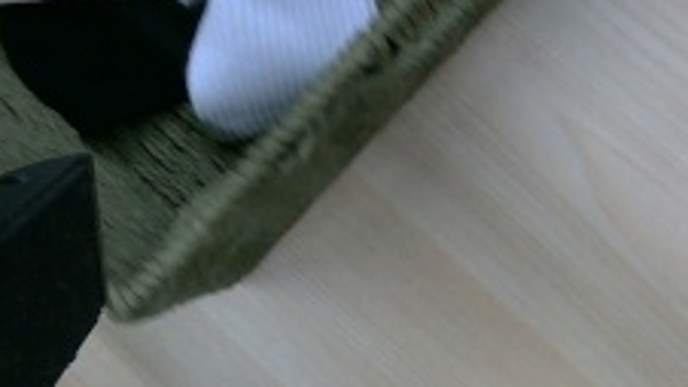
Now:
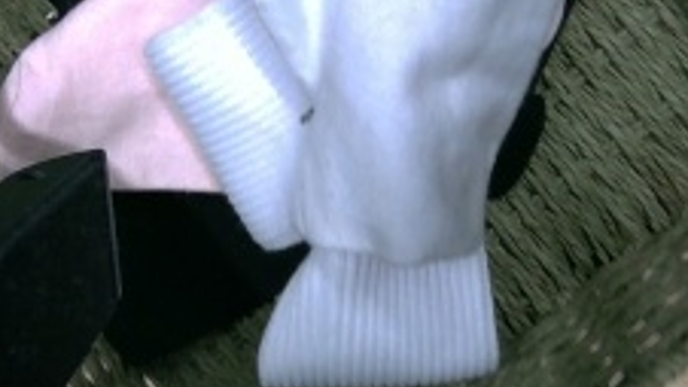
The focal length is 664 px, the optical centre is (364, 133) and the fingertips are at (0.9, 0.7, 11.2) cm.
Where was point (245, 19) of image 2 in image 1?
out of view
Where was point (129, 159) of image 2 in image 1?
out of view
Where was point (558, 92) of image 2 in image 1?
out of view
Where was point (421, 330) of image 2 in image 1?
[315, 21]
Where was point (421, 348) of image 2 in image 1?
[316, 36]
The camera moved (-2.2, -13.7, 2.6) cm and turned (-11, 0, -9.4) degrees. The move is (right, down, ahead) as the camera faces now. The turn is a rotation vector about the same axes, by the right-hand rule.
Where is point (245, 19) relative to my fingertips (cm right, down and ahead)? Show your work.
Same point in image 1: out of view, so can't triangulate
Depth ≈ 19.2 cm
Right of the camera = (x - centre x) × depth / focal length = (245 - 364) × 19.2 / 664 = -3.4 cm
Down from the camera = (y - centre y) × depth / focal length = (19 - 133) × 19.2 / 664 = -3.3 cm
Offset = (right, down, depth) - fingertips = (-3.4, -3.3, 19.2) - (0.9, 0.7, 11.2) = (-4.3, -4.0, 8.0) cm
Between the fingers? no
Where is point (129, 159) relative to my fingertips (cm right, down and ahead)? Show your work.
Same point in image 1: out of view, so can't triangulate
Depth ≈ 20.9 cm
Right of the camera = (x - centre x) × depth / focal length = (129 - 364) × 20.9 / 664 = -7.4 cm
Down from the camera = (y - centre y) × depth / focal length = (159 - 133) × 20.9 / 664 = 0.8 cm
Offset = (right, down, depth) - fingertips = (-7.4, 0.8, 20.9) - (0.9, 0.7, 11.2) = (-8.3, 0.1, 9.7) cm
Between the fingers? no
